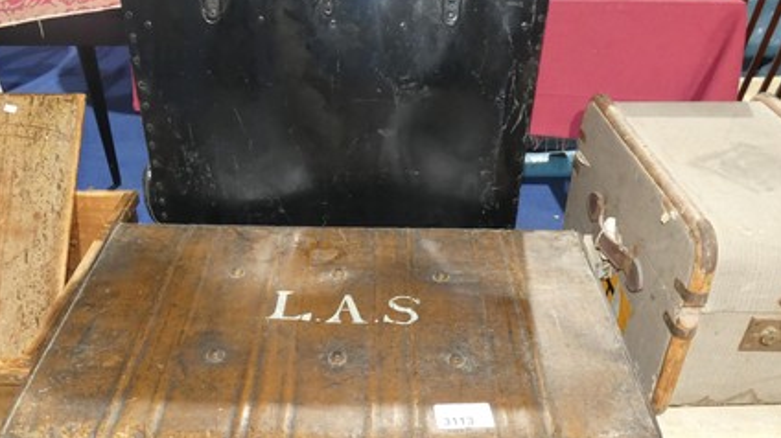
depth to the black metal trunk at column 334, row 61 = 48.7 in
